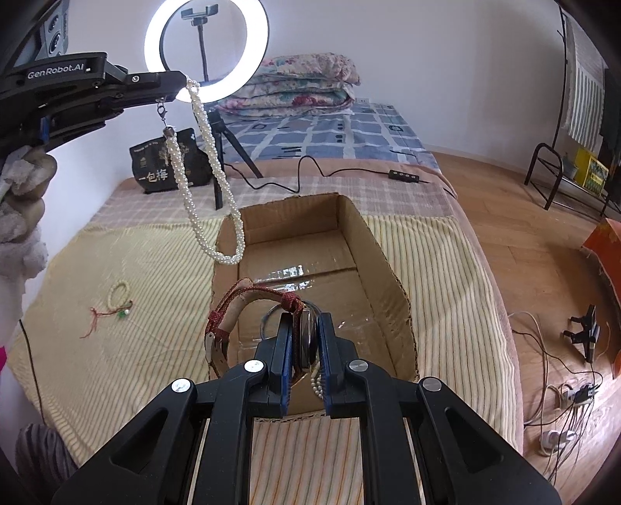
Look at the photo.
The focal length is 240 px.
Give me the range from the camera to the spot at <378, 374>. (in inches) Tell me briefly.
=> The distance from the camera to the spot at <378, 374> is 3 inches.
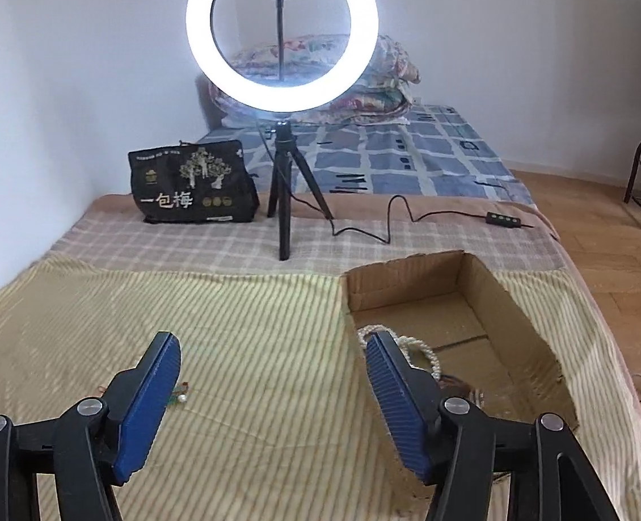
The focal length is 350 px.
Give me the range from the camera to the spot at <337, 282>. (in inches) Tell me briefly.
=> The distance from the camera to the spot at <337, 282> is 18 inches.
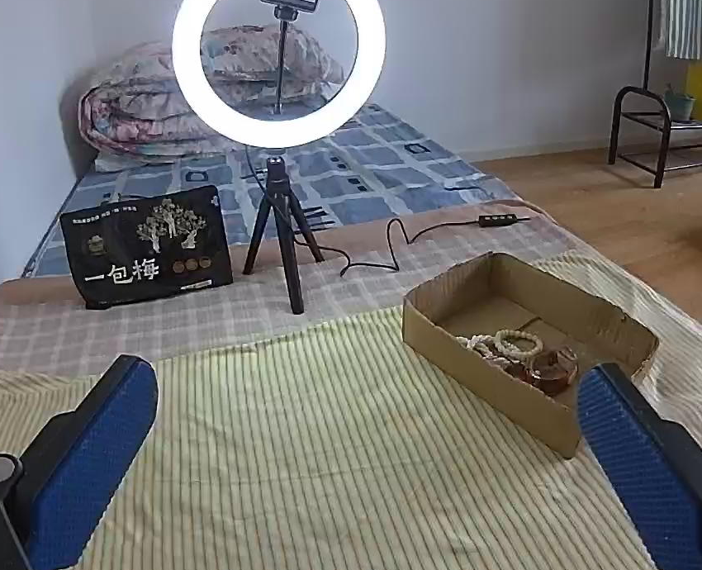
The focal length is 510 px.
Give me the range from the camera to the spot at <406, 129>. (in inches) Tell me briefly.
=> The distance from the camera to the spot at <406, 129> is 58 inches.
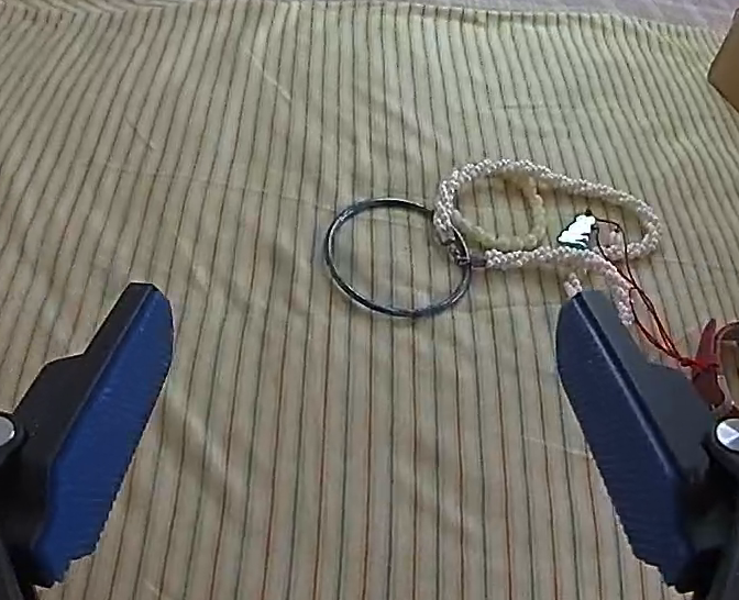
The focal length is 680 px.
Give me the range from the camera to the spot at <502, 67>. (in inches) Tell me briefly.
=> The distance from the camera to the spot at <502, 67> is 16 inches.
